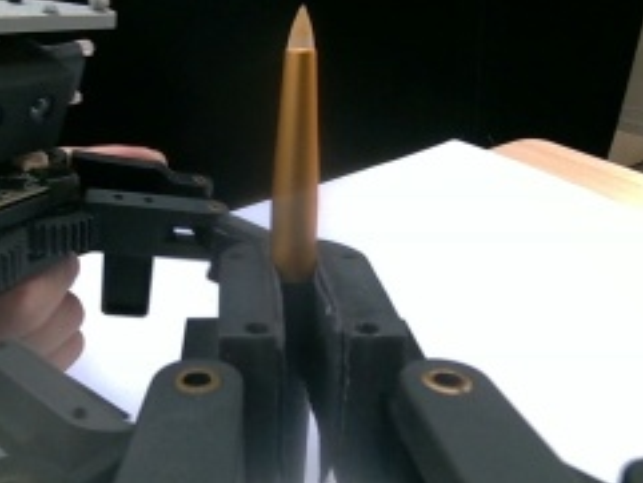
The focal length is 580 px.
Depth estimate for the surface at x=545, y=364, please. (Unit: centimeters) 34.0 cm
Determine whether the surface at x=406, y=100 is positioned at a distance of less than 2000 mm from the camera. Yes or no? Yes
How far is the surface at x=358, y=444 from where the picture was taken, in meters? 0.080 m
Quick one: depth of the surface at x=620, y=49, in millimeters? 1248 mm
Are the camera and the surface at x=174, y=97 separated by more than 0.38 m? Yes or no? Yes
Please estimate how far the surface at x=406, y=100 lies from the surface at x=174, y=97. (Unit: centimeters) 46.2 cm
